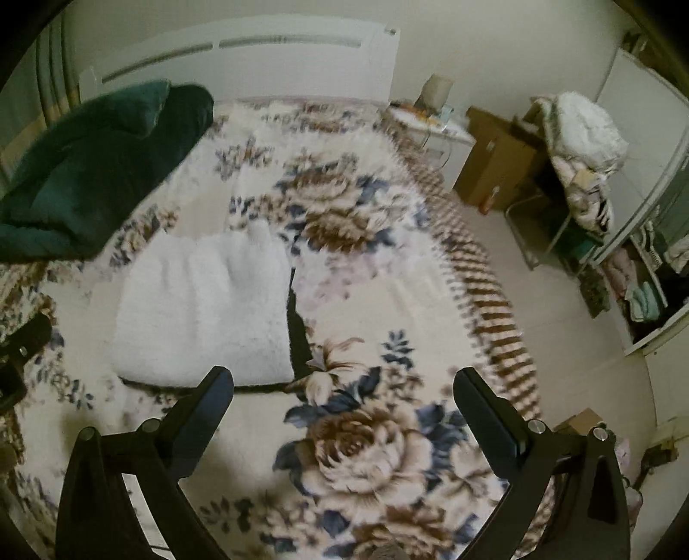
please estimate depth for the bedspread at (353, 452)
(Unit: mm) 279 millimetres
Where in the image can you see the chair? (532, 260)
Can you see whether the surface at (353, 418) or the surface at (178, 333) is farther from the camera? The surface at (353, 418)
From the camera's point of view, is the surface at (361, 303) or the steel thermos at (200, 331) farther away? No steel thermos in view, so I can't say.
